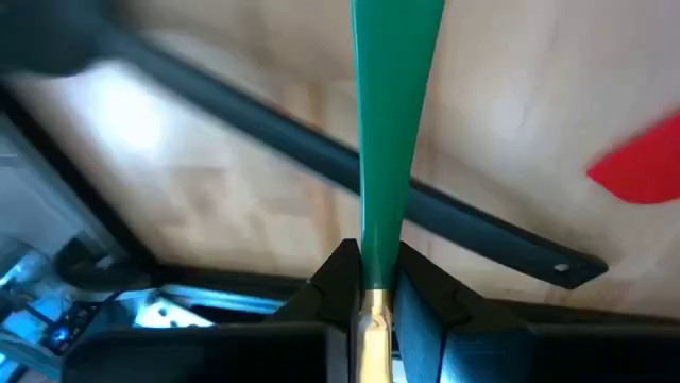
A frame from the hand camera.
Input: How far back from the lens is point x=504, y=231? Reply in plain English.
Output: From the look of it, point x=504, y=231 is 15.4 cm from the camera.
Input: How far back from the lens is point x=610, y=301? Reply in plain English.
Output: From the look of it, point x=610, y=301 is 19.7 cm from the camera.
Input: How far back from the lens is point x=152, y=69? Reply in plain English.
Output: From the look of it, point x=152, y=69 is 13.4 cm from the camera.
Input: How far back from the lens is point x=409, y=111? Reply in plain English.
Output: From the look of it, point x=409, y=111 is 7.3 cm from the camera.
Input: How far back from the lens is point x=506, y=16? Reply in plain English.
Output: From the look of it, point x=506, y=16 is 10.8 cm from the camera.
